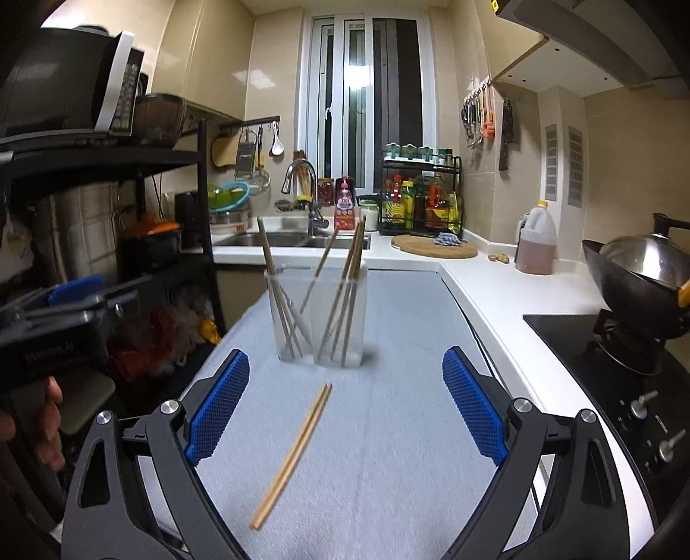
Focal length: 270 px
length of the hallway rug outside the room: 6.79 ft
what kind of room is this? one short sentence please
it's a kitchen.
What's the depth of the grey-covered worktop at <387, 452> in this frame? Use cm.
25.6 cm
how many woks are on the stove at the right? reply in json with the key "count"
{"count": 1}
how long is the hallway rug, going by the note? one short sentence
the hallway rug is 6.79 ft long.
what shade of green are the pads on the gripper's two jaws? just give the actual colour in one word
blue
I'm checking: the red bottle at <345, 209> further than 60 cm from the camera? Return a boolean.
true
